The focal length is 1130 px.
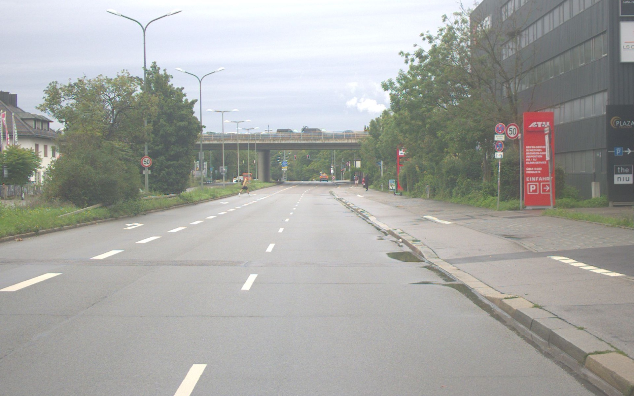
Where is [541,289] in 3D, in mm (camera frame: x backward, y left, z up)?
(-14966, -2999, -1257)

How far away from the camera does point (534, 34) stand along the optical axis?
160ft

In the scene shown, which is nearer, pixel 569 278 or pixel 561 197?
pixel 569 278

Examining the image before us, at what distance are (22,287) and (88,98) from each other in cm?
3208

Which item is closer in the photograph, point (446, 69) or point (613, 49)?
point (613, 49)

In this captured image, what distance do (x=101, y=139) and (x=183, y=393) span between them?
120ft

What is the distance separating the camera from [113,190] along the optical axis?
42.3 m

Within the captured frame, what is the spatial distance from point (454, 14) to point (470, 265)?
36534mm

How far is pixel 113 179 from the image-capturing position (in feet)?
138

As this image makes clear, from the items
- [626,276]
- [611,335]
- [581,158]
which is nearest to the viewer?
[611,335]

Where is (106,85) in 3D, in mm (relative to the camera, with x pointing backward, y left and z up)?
(-48236, 8867, 4609)

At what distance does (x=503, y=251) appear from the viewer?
72.5 ft

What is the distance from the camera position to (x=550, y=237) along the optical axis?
2466 cm

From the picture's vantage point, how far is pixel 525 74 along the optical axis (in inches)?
1908

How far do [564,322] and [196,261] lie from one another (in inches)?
412

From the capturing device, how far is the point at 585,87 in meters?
47.1

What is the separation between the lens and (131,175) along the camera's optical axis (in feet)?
141

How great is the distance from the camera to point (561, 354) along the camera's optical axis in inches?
390

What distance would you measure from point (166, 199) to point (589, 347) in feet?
154

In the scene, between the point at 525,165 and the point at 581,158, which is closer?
the point at 525,165

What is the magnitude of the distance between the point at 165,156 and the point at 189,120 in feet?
10.2

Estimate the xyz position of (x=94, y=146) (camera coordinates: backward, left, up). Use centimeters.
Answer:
(-4288, 835, 180)

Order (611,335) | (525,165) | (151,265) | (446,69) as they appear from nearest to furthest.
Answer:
(611,335), (151,265), (525,165), (446,69)
